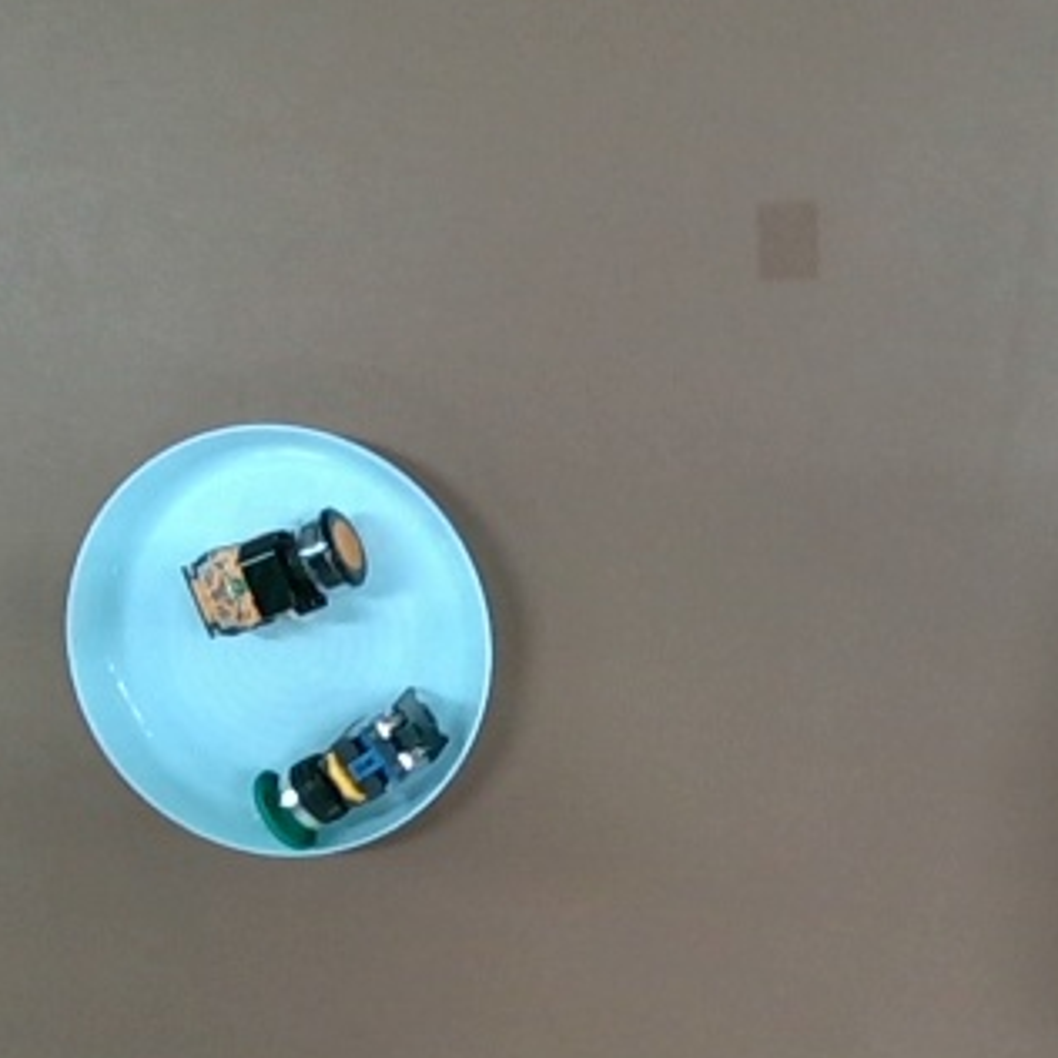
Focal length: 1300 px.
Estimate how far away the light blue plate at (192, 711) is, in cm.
57.0
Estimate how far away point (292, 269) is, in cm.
53.8
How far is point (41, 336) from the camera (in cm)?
55.4
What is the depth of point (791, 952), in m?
0.571
